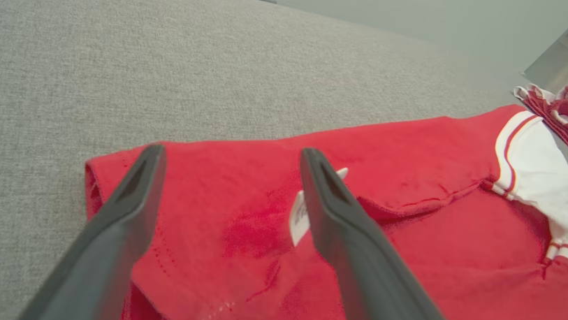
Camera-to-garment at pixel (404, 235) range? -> ~22.0 cm
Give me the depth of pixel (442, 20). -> ~100.6 cm
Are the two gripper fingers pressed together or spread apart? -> Spread apart
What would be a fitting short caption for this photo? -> Gripper above a red and white garment
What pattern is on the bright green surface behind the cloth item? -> The surface is grey, not green, and looks plain.
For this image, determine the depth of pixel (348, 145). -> ~24.3 cm
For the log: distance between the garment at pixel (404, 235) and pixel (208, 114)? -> ~13.9 cm
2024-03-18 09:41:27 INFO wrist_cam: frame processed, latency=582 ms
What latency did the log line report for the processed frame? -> The log line reported a latency of 582 ms.
